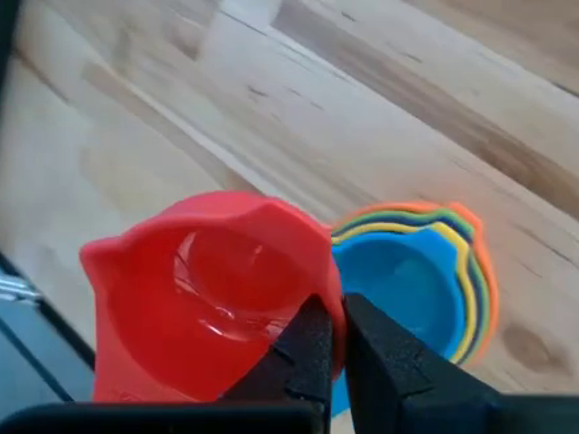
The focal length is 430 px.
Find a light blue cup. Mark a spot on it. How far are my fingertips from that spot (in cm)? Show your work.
Where the fingertips would meet: at (338, 312), depth ~ 10.9 cm
Light blue cup: at (396, 265), depth ~ 18.2 cm
Forward = object depth - fingertip depth = 18.2 - 10.9 = 7.3 cm
Right of the fingertips ~ 3.2 cm
Down from the fingertips ~ -0.7 cm
Distance = sqrt(forward**2 + right**2 + down**2) = sqrt(7.3**2 + 3.2**2 + (-0.7)**2) = 8.0 cm
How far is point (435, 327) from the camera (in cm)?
17.6
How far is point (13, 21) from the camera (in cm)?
35.2
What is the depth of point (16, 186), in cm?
40.1
